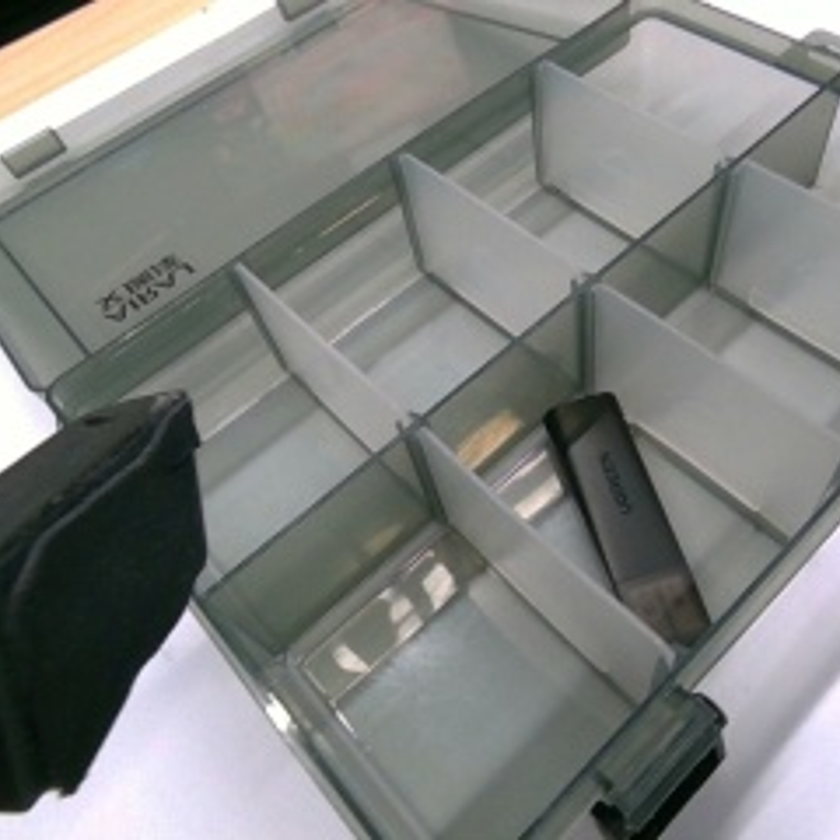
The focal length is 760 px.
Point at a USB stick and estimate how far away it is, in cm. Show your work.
Pixel: (624, 516)
Edges: (594, 538), (662, 509)
Apparent size = √((662 − 594)² + (538 − 509)²) = 74 px
Physical size ≈ 1.6 cm
Distance from the camera = focal length × physical size ÷ apparent size = 760 × 1.6 ÷ 74 = 16.4 cm
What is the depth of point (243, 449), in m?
0.19
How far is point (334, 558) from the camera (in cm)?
15.1
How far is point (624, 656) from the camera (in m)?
0.13
